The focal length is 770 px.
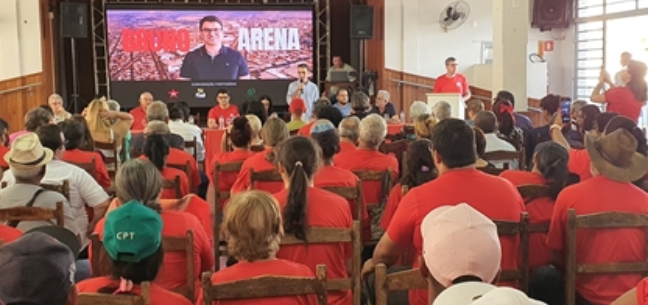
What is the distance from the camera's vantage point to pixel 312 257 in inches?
128

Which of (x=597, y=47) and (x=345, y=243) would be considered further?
(x=597, y=47)

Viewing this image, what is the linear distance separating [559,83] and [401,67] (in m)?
2.96

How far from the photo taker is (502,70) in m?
9.56

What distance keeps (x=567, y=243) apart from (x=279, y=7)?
13020 mm

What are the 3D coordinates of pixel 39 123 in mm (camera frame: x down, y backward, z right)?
(-232, -6232, -2290)

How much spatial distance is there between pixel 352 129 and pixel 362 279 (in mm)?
2214

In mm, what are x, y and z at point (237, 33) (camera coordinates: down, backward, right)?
(-2405, -15613, -1744)

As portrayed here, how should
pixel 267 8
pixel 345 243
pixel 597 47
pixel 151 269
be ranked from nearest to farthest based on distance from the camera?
pixel 151 269 → pixel 345 243 → pixel 597 47 → pixel 267 8

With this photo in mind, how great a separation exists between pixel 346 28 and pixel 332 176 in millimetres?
12960

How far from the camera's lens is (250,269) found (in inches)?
101

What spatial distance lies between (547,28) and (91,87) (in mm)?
9433

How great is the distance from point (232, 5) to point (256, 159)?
11126mm

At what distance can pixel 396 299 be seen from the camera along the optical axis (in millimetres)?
3452

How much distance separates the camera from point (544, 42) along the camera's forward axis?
1421cm

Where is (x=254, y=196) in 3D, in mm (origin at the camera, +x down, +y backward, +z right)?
(154, -2680, -240)

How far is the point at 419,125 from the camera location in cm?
582

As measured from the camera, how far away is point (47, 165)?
447cm

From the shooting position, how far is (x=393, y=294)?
3466 mm

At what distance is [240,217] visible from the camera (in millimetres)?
2615

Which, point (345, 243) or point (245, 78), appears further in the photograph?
point (245, 78)

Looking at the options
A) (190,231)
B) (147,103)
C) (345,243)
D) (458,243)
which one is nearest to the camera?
(458,243)

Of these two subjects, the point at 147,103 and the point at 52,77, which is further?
the point at 52,77
